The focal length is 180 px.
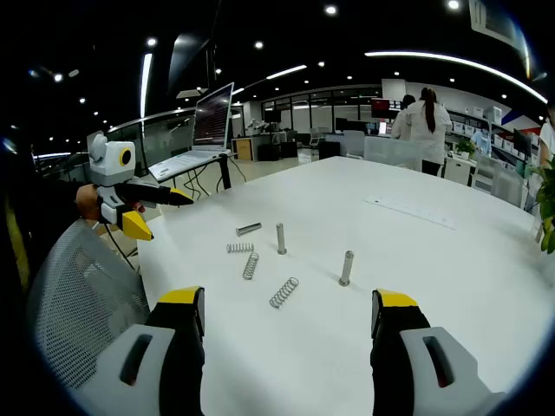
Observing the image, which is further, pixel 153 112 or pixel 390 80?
pixel 153 112

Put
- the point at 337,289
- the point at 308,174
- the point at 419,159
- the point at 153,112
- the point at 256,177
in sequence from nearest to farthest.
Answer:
the point at 337,289 → the point at 308,174 → the point at 419,159 → the point at 256,177 → the point at 153,112

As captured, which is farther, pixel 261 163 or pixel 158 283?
pixel 261 163

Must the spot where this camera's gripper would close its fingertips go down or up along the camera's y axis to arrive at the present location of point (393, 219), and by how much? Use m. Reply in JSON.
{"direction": "up", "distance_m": 0.043}

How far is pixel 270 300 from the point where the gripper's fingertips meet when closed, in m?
0.125

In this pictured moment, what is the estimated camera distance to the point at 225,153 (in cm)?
54.8

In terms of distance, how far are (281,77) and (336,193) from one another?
632.7 cm

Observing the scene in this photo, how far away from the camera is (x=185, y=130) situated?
16.484 feet

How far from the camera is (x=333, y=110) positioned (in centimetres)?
533.2

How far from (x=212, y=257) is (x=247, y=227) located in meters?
0.108

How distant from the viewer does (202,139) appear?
2.195 ft

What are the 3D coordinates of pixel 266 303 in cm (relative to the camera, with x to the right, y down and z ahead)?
(-2.5, 12.5, 22.8)

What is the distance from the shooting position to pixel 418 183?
64.6 centimetres

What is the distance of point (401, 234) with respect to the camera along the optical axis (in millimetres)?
341

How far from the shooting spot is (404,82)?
3.610 meters

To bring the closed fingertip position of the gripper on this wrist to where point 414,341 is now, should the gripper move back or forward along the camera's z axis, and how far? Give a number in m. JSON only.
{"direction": "back", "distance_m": 0.064}

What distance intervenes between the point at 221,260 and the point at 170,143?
6.329 m

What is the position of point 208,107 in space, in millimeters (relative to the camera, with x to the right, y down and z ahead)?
(-309, -427, 611)

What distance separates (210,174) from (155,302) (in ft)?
14.353

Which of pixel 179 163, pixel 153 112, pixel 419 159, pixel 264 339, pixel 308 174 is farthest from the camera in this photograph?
pixel 153 112

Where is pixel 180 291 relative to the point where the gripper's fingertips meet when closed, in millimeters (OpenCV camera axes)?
(-87, 2, -6)

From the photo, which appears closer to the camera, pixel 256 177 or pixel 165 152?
pixel 256 177

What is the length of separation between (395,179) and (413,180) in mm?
97

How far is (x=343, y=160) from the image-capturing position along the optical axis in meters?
1.051

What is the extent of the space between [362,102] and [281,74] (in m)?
2.723

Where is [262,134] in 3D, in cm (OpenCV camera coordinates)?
(-64.8, -222.3, 491.9)

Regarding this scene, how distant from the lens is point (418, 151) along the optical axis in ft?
3.287
